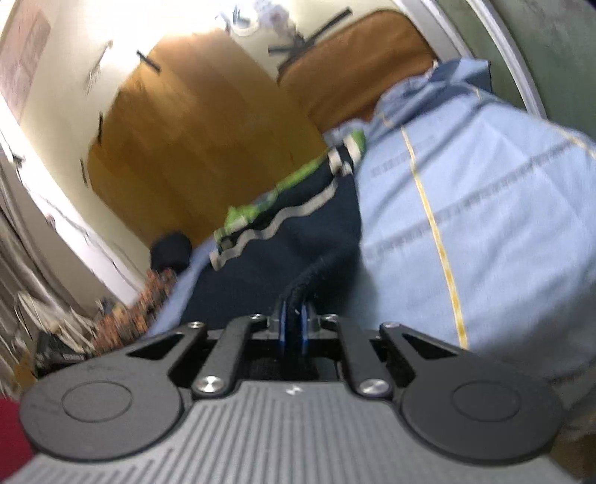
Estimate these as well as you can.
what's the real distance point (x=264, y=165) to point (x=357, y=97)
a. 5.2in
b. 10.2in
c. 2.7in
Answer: b. 10.2in
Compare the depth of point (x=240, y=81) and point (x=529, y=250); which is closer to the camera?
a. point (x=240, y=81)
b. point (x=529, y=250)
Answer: b. point (x=529, y=250)
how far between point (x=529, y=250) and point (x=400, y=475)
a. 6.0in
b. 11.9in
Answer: a. 6.0in
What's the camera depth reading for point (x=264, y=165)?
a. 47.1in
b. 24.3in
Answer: b. 24.3in
